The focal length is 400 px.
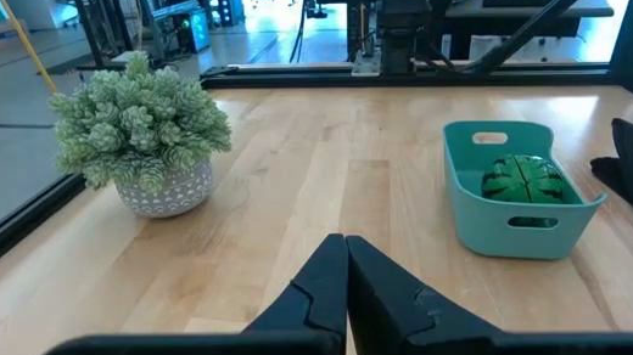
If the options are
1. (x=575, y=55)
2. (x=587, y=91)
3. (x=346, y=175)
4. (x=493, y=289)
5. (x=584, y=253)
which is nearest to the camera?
(x=493, y=289)

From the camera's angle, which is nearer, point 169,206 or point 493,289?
point 493,289

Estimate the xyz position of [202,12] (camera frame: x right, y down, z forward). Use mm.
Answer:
(-1352, -1955, 4690)

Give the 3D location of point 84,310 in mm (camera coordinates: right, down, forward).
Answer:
(-177, 102, 295)

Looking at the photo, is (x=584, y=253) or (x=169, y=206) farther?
(x=169, y=206)

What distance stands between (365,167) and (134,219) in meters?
0.260

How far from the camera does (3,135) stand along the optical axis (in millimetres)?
2962

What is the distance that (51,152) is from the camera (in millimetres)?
2648

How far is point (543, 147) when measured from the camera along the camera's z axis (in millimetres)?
388

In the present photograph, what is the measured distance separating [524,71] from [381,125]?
0.333 metres

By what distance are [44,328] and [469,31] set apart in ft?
3.572

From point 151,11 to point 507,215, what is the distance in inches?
191.92

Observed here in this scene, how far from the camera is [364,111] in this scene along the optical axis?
623 mm

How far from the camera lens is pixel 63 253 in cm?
35.6

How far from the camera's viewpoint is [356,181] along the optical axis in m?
0.438

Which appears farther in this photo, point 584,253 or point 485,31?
point 485,31

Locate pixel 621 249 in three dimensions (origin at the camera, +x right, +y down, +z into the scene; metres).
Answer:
(0.249, 0.059, 0.320)

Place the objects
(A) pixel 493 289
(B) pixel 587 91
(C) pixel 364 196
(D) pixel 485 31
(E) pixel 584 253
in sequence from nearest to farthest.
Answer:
(A) pixel 493 289, (E) pixel 584 253, (C) pixel 364 196, (B) pixel 587 91, (D) pixel 485 31

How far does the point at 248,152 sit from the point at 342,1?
0.847m

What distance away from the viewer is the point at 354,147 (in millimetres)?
512

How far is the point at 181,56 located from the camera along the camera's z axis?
445.7cm

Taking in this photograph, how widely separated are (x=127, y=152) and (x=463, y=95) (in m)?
0.538

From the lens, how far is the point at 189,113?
1.148ft
